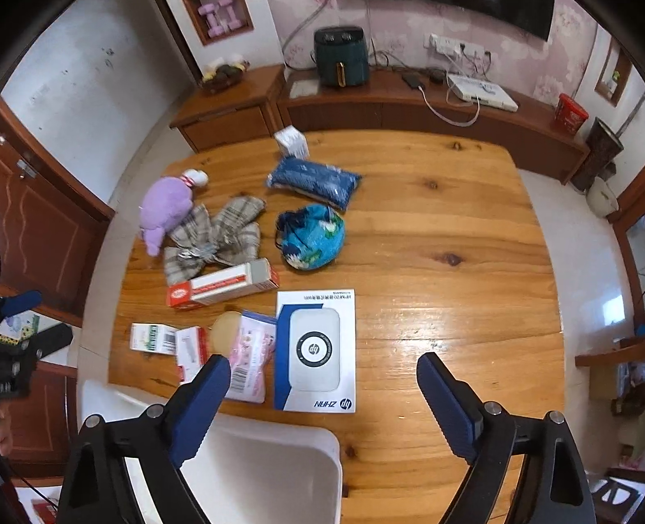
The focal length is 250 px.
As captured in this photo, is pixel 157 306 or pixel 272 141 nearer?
pixel 157 306

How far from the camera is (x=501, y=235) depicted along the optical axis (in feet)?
0.913

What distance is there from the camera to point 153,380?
245 millimetres

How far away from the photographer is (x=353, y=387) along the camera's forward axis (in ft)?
0.745

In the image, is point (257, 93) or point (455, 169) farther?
point (257, 93)

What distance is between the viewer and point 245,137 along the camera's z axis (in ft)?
3.565

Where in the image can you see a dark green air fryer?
(342, 56)

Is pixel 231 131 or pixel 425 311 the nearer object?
pixel 425 311

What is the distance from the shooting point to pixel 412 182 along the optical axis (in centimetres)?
32.0

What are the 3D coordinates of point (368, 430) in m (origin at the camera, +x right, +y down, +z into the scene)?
(0.047, 0.168, 0.209)

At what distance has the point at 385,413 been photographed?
215 mm

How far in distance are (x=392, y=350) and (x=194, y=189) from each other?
1.205ft

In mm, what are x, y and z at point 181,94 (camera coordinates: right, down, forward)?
(-1255, -1543, 1640)

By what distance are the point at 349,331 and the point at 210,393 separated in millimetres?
182

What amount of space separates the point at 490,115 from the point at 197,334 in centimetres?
120.0

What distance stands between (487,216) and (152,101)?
7.566ft

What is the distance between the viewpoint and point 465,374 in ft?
0.721

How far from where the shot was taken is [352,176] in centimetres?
30.1

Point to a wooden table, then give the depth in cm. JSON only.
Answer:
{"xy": [444, 242], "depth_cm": 28.1}

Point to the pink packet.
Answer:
(249, 359)
